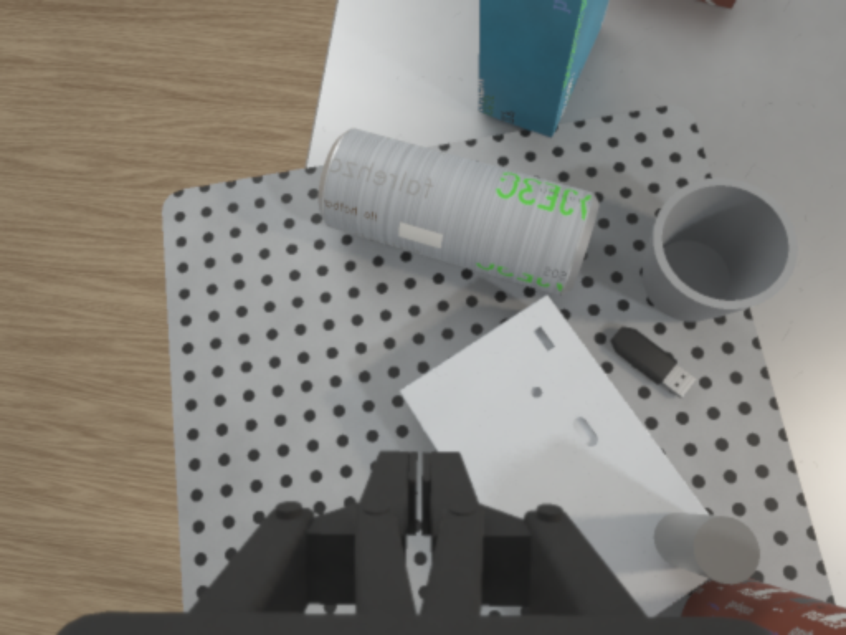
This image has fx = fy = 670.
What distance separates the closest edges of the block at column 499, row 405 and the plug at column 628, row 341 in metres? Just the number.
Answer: 0.019
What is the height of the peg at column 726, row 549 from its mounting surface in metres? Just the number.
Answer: 0.054
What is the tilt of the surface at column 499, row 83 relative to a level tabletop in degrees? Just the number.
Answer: 90
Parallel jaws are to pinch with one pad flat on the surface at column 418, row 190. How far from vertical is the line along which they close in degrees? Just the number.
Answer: 13
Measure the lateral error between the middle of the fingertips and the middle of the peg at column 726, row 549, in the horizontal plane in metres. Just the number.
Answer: 0.104
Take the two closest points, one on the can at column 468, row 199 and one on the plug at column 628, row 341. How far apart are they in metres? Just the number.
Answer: 0.032
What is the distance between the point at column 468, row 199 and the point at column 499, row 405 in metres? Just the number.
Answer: 0.098
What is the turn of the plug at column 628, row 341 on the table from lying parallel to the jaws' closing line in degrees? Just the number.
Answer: 40
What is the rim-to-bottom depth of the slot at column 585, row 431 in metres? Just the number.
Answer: 0.003
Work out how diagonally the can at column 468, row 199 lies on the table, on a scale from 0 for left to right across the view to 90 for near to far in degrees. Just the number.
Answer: 19
